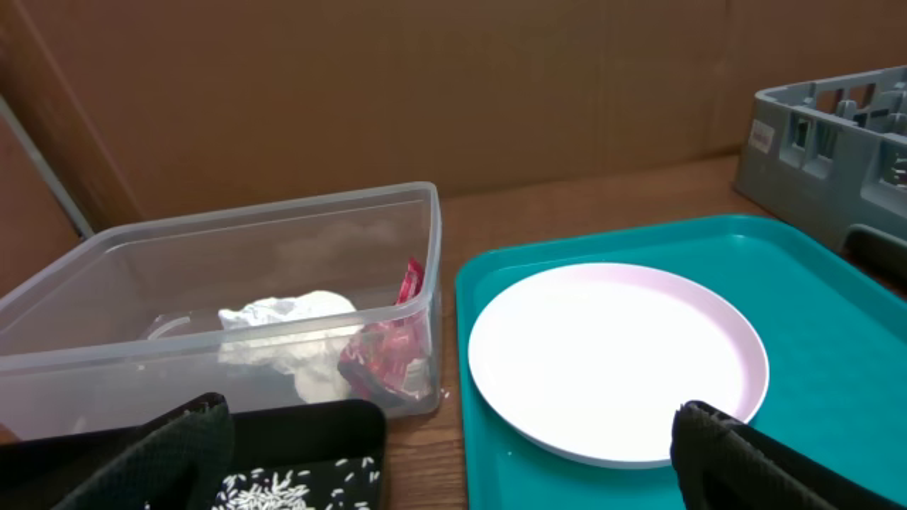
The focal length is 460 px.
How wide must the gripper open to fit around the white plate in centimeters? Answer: ~18.0 cm.
